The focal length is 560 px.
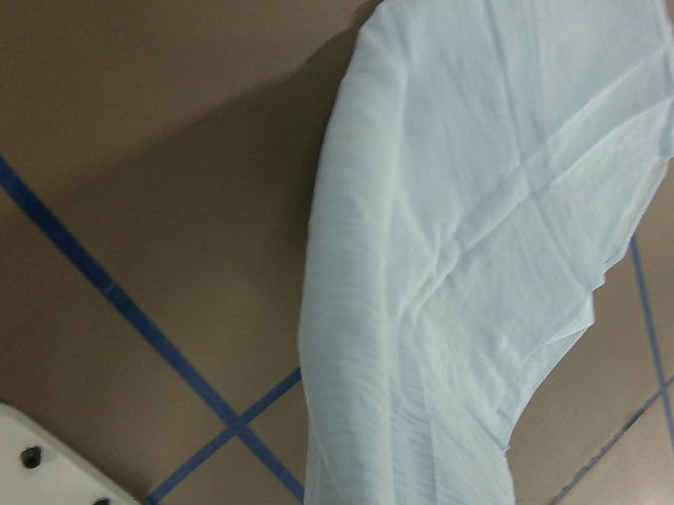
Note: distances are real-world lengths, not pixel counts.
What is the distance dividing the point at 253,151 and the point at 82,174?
96mm

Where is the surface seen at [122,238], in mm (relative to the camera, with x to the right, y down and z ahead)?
(-121, -8, 316)

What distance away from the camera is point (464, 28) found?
361mm

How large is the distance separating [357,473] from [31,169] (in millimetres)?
229

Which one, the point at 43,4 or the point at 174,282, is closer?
the point at 43,4

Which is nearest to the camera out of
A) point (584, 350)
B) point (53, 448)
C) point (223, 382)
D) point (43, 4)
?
point (43, 4)

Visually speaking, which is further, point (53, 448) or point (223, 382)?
point (223, 382)

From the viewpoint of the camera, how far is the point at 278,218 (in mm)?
352

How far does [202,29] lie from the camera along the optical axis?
31.8 cm

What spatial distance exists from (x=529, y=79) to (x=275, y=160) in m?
0.20

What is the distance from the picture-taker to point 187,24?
0.31 m

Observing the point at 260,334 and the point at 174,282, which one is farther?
the point at 260,334

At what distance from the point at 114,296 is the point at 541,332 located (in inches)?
13.63

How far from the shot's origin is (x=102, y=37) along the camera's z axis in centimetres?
29.5

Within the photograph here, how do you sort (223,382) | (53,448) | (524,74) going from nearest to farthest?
(53,448) → (223,382) → (524,74)

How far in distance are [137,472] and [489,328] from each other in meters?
0.28

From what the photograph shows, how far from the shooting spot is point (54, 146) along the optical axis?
29.5 centimetres

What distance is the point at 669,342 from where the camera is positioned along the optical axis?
2.103ft

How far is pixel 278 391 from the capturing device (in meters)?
0.39

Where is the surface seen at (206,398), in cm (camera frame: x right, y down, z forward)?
(-8.4, 9.5, 36.1)

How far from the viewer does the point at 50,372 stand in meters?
0.32

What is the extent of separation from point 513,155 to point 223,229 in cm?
22.0

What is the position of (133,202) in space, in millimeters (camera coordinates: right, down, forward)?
(-114, -28, 316)
